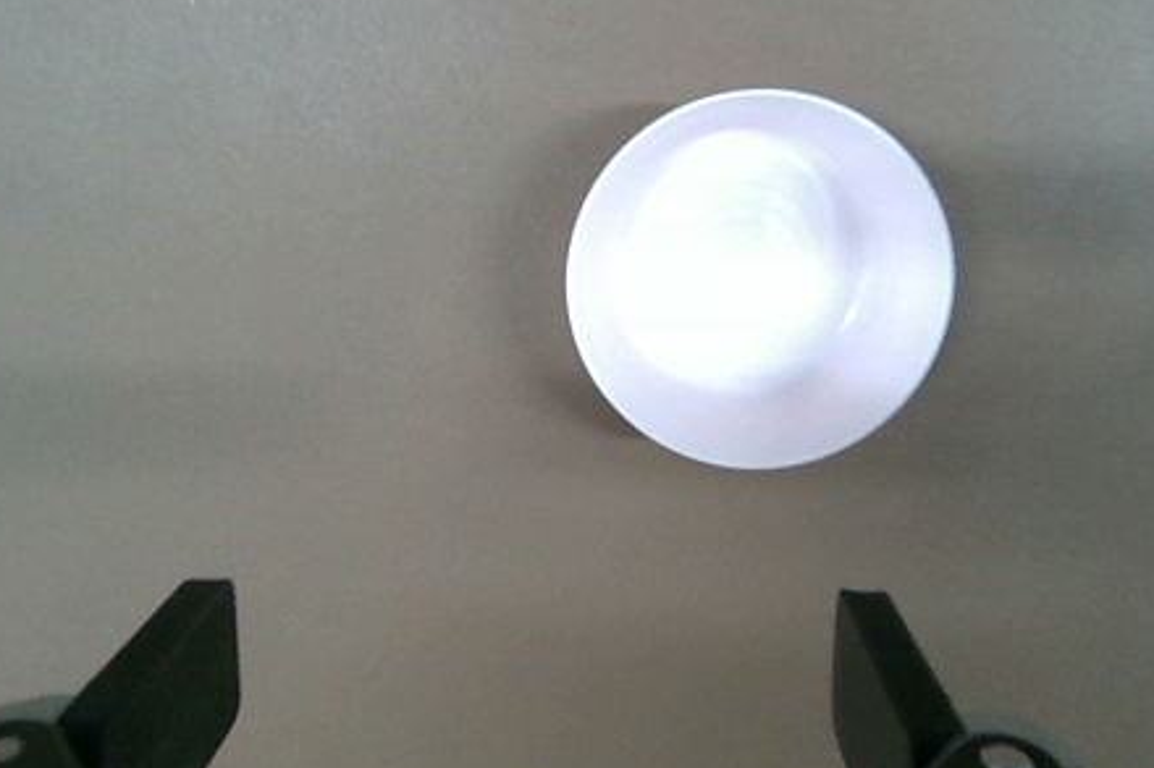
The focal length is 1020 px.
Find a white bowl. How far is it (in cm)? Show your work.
Position in the image: (759, 279)
Opposite edges: (567, 279), (953, 279)
Span in the image = 953 - 567 = 386 px
Physical span: about 12.3 cm
Depth = focal length * physical span / span in the image = 1020 * 12.3 / 386 = 32.5 cm
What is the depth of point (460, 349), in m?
0.364
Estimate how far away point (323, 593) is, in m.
0.376
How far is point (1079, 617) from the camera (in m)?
0.377
